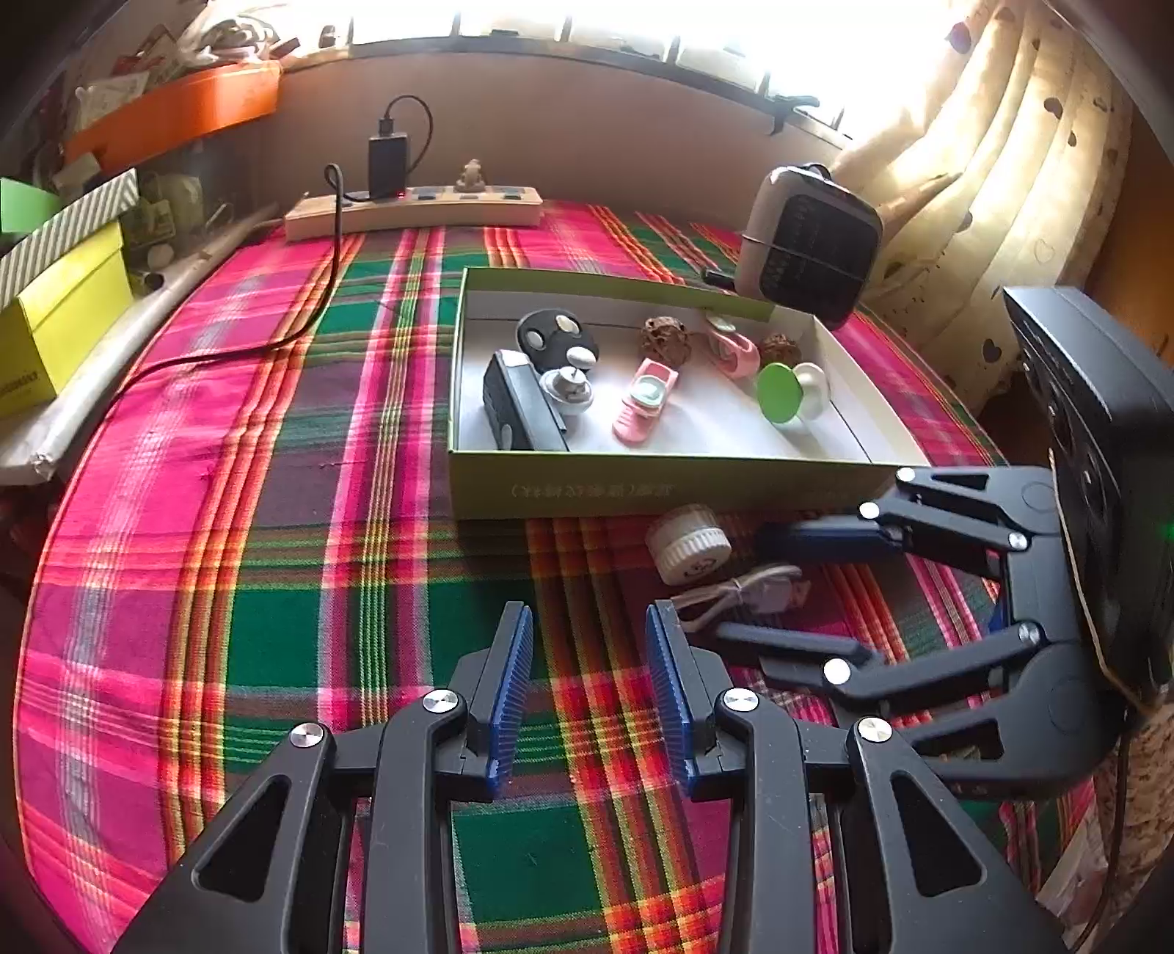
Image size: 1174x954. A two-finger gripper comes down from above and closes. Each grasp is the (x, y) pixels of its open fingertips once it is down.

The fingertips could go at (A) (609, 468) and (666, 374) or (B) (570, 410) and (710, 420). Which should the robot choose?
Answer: A

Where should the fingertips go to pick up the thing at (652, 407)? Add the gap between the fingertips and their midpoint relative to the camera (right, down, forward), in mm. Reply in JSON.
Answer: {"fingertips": [[606, 404], [672, 431]], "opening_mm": 34, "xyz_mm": [25, -38, 210]}

